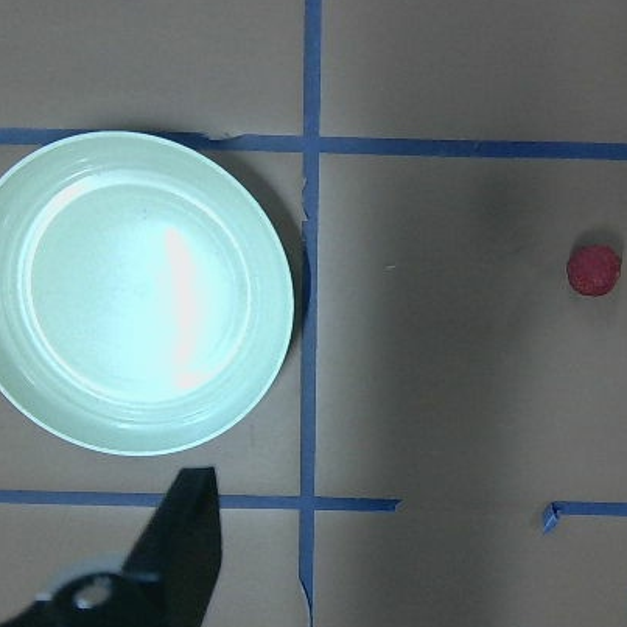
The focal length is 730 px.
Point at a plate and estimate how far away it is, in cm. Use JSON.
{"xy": [129, 290], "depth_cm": 44.7}
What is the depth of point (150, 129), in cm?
42.9
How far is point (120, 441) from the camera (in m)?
0.450
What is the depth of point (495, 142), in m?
0.430
